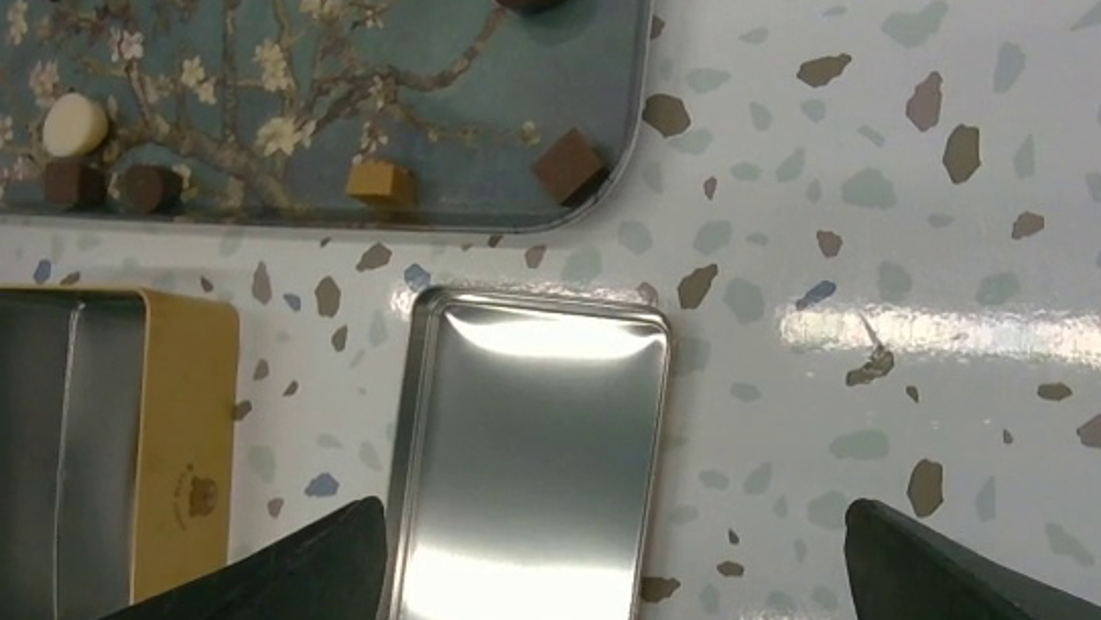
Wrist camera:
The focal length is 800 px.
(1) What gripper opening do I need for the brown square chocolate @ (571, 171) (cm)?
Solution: 2.3 centimetres
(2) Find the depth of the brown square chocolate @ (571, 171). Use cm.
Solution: 30.8 centimetres
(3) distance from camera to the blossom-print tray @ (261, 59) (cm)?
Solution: 37.9 centimetres
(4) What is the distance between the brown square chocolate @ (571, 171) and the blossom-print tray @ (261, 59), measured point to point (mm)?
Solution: 186 millimetres
